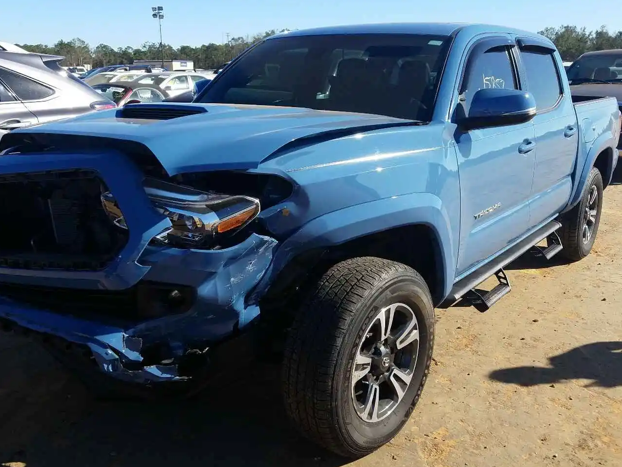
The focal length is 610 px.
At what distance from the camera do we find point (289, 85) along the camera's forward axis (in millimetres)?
3564

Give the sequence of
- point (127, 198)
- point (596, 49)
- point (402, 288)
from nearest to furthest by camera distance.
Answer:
point (127, 198), point (402, 288), point (596, 49)

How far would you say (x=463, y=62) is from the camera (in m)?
3.34

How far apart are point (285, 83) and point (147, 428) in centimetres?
204

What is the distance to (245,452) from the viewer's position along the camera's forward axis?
2674 millimetres

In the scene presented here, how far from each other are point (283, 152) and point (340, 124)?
0.44 meters

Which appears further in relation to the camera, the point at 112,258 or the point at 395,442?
the point at 395,442

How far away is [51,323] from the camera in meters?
2.20

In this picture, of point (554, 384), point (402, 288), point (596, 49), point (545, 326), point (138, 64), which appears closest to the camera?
point (402, 288)

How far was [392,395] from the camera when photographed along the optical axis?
277 cm

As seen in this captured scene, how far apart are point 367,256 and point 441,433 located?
91cm

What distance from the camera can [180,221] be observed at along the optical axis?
2.09 metres

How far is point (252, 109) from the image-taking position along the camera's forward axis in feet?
9.94

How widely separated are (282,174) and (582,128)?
11.6 ft

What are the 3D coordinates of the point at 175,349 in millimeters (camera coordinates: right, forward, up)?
(-477, 2145, -408)

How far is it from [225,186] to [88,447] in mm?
1362

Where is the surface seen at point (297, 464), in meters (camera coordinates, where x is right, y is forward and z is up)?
(-0.06, 2.60, -0.98)

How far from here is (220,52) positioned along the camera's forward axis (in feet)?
253

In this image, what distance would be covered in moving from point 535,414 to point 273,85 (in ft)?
7.50

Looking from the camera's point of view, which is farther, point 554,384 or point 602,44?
point 602,44

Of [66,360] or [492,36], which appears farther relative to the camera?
[492,36]

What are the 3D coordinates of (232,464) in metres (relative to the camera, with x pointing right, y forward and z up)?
(-0.33, 2.59, -0.98)

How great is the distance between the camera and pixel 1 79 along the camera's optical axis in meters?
5.09
